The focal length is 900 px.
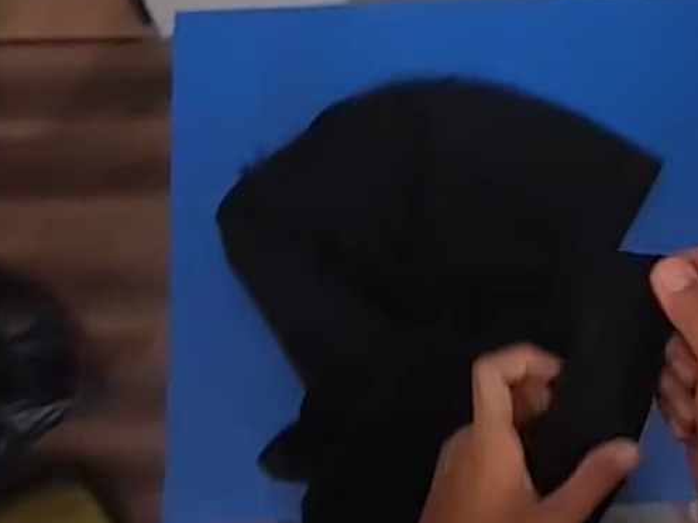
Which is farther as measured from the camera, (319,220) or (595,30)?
(595,30)

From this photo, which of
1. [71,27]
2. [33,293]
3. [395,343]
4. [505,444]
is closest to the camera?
[505,444]

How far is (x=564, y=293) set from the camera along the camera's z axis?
2.564 ft

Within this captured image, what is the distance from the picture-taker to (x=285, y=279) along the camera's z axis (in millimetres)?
777

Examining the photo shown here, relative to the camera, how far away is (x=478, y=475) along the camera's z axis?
430 mm

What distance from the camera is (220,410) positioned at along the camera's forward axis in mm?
831

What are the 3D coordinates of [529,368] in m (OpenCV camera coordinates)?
(0.090, 0.053, 0.448)

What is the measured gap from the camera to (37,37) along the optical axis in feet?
6.256

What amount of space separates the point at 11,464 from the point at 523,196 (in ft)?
3.351

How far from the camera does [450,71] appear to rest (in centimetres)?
94.9

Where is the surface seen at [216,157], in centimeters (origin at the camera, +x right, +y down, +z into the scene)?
(-12.7, -10.1, 86.8)

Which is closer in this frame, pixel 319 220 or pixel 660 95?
pixel 319 220

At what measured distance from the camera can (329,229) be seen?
78.5 centimetres

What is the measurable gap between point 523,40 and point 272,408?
0.468 m

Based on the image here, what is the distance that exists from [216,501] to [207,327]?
6.04 inches

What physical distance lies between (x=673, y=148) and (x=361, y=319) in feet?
1.268

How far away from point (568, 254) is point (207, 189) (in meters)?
0.340

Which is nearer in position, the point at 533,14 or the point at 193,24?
the point at 193,24

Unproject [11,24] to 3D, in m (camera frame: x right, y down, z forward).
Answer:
(-0.702, -0.494, 1.882)

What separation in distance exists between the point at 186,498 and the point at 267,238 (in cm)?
23.6

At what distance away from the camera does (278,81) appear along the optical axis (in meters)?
0.910

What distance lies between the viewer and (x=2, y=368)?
4.632 feet

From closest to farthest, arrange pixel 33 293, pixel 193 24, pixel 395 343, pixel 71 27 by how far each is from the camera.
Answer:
1. pixel 395 343
2. pixel 193 24
3. pixel 33 293
4. pixel 71 27
